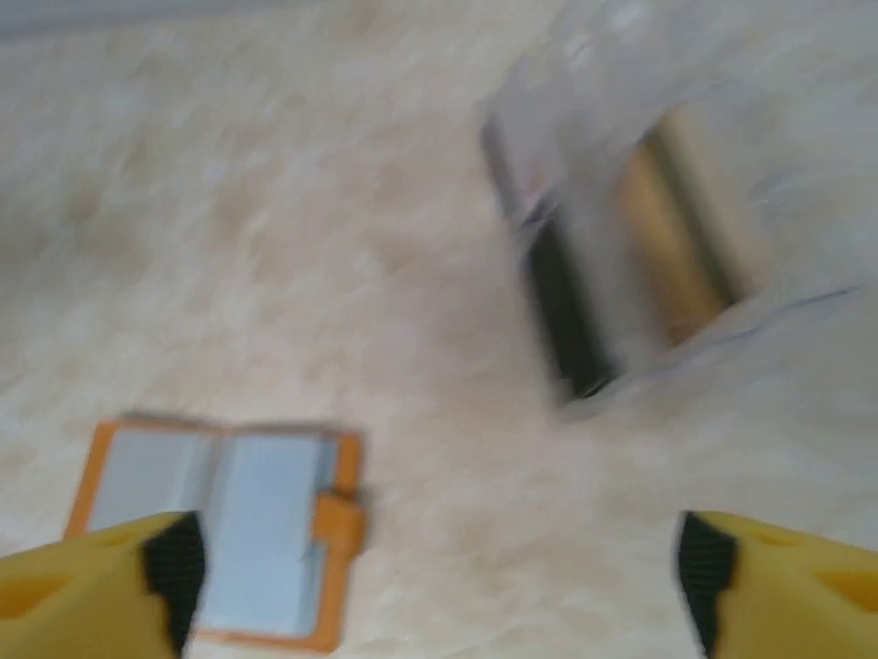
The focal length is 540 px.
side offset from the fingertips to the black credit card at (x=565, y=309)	2.3 inches right
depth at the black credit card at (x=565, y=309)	10.0 inches
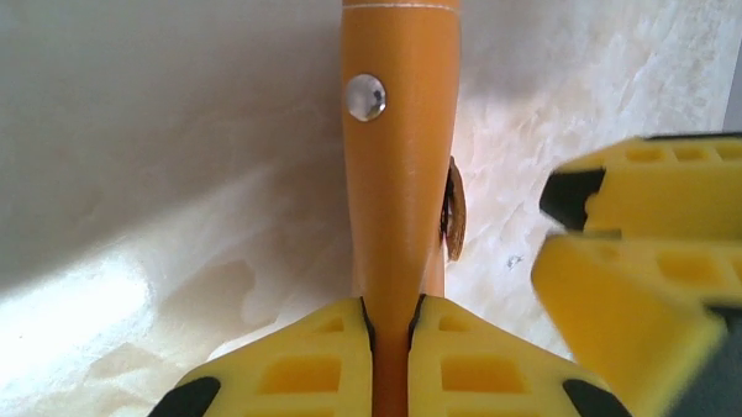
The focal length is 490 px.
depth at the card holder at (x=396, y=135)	2.8 inches
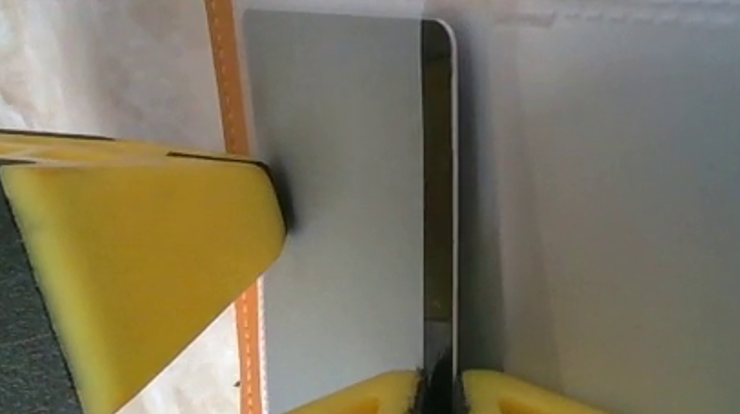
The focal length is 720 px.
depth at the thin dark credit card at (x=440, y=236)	3.6 inches
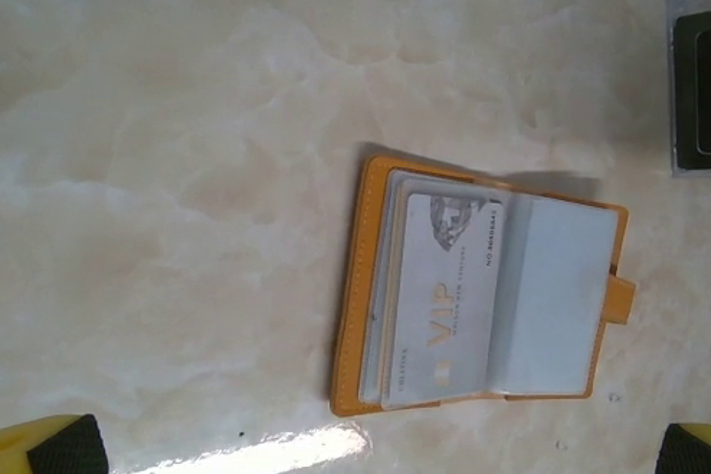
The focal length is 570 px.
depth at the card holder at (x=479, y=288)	9.9 inches
